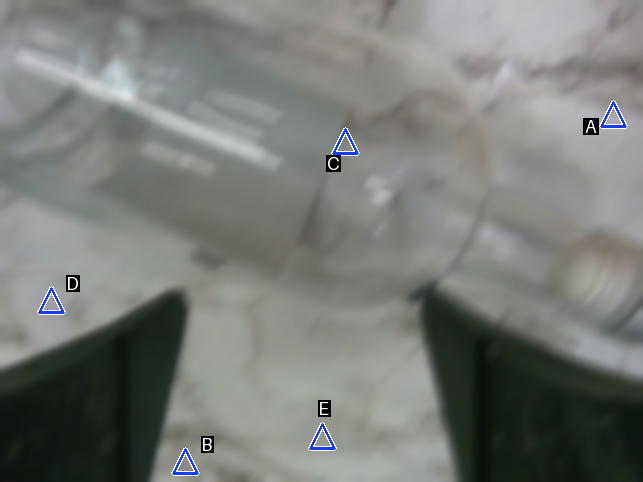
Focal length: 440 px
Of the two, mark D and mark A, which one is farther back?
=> mark D
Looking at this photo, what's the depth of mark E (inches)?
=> 9.4 inches
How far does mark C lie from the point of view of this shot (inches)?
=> 5.9 inches
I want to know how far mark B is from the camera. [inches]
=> 10.0 inches
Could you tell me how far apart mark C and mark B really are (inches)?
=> 8.4 inches
